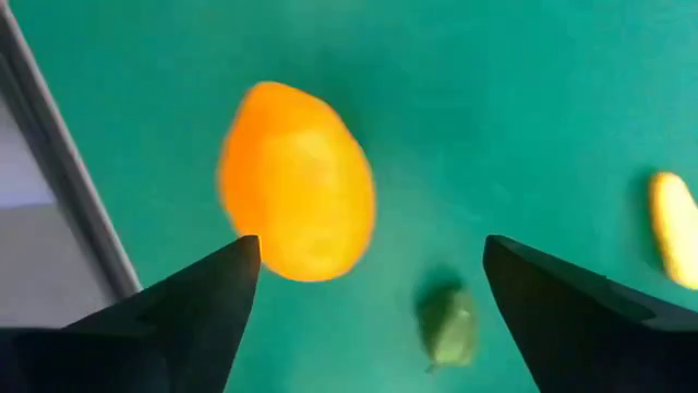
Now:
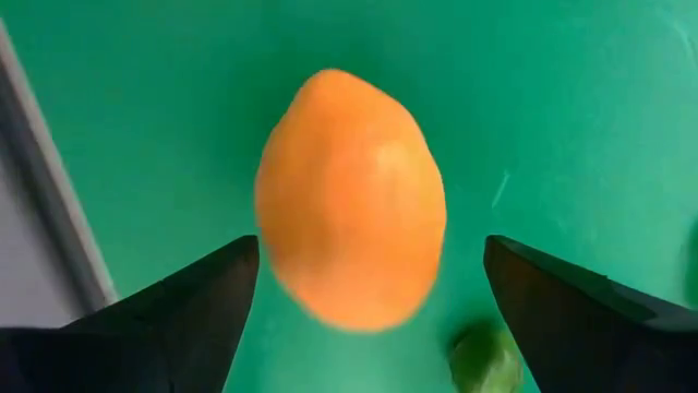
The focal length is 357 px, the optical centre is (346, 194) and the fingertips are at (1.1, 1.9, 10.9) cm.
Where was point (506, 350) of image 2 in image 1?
[461, 307]
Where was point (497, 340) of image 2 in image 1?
[455, 299]
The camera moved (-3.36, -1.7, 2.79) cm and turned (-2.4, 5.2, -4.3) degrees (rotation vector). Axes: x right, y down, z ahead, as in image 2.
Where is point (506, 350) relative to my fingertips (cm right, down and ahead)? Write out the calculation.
Same point in image 1: (461, 307)
Lens distortion: small
With the camera's turn undone = (461, 307) rotated by (2.4, -5.2, 4.3) degrees = (417, 295)
Parallax in x = 417 - 506 = -89 px
Pixels from centre = 417 - 346 = 71 px
Depth = (focal length * move right - pixels from centre * move ahead) / parallax = (357 * (-3.36) - 71 * 2.79) / (-89) = (-1199.52 - 198.09) / (-89) = -1397.61 / (-89) = 15.7 cm
Right of the camera: about 7.1 cm
Down from the camera: about 7.0 cm
Offset = (right, down, depth) - fingertips = (7.1, 7.0, 15.7) - (1.1, 1.9, 10.9) = (6.0, 5.1, 4.8) cm
If I closed now, would that point be between the fingertips? no
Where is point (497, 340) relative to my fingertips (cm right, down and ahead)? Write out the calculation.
Same point in image 1: (455, 299)
Lens distortion: small
With the camera's turn undone = (455, 299) rotated by (2.4, -5.2, 4.3) degrees = (412, 287)
Parallax in x = 412 - 497 = -85 px
Pixels from centre = 412 - 346 = 66 px
Depth = (focal length * move right - pixels from centre * move ahead) / parallax = (357 * (-3.36) - 66 * 2.79) / (-85) = (-1199.52 - 184.14) / (-85) = -1383.66 / (-85) = 16.3 cm
Right of the camera = (x - centre x) * depth / focal length = (497 - 346) * 16.3 / 357 = 6.9 cm
Down from the camera = (y - centre y) * depth / focal length = (340 - 194) * 16.3 / 357 = 6.7 cm
Offset = (right, down, depth) - fingertips = (6.9, 6.7, 16.3) - (1.1, 1.9, 10.9) = (5.8, 4.8, 5.4) cm
If I closed now, would that point be between the fingertips? no
